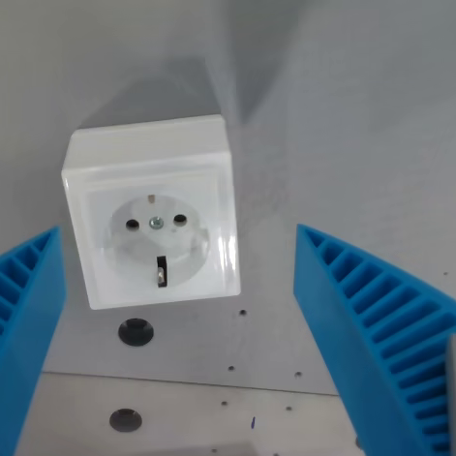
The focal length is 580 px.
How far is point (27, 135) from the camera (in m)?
0.247
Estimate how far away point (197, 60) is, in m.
0.234
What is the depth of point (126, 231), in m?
0.230
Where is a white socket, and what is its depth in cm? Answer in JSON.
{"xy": [149, 188], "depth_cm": 20.6}
